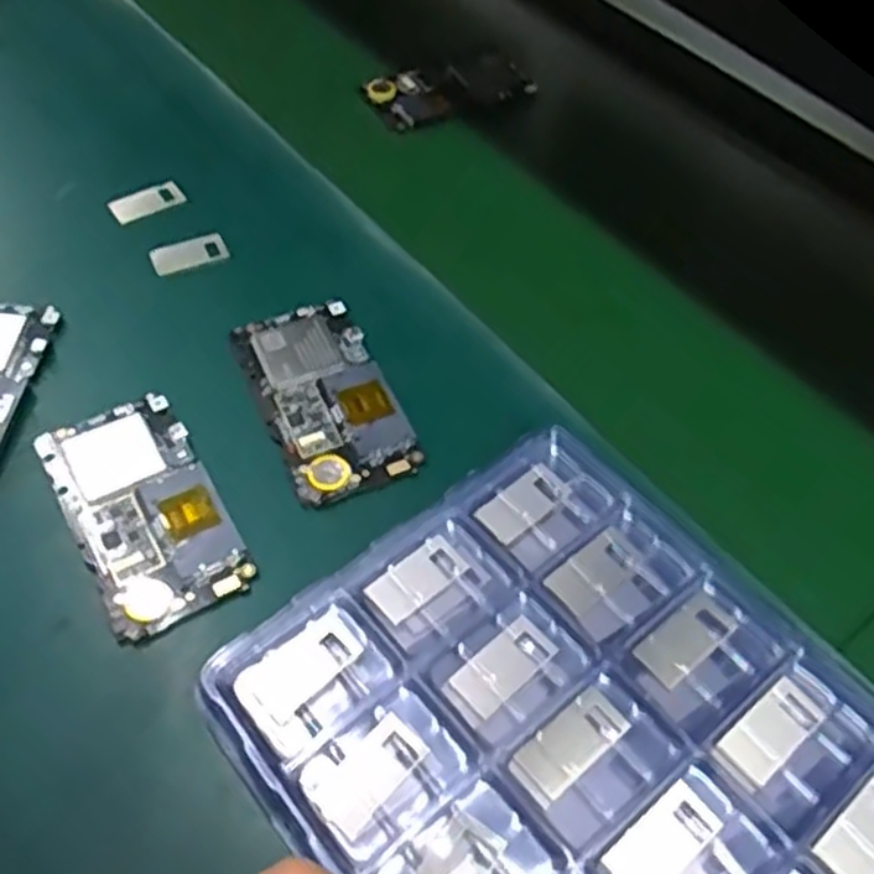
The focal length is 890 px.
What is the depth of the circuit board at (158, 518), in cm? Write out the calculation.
Edge pixels: (104, 412), (192, 616)
Real size ≈ 10.5 cm
Apparent size = √((192 − 104)² + (616 − 412)²) = 222 px
Distance = focal length × real size ÷ apparent size = 890 × 10.5 ÷ 222 = 42.1 cm
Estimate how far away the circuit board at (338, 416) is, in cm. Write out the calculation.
Edge pixels: (291, 311), (370, 489)
Real size ≈ 10.2 cm
Apparent size = √((370 − 291)² + (489 − 311)²) = 195 px
Distance = focal length × real size ÷ apparent size = 890 × 10.2 ÷ 195 = 46.6 cm
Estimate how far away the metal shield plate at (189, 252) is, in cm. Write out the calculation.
Edge pixels: (151, 264), (226, 244)
Real size ≈ 4.6 cm
Apparent size = √((226 − 151)² + (264 − 244)²) = 78 px
Distance = focal length × real size ÷ apparent size = 890 × 4.6 ÷ 78 = 52.5 cm
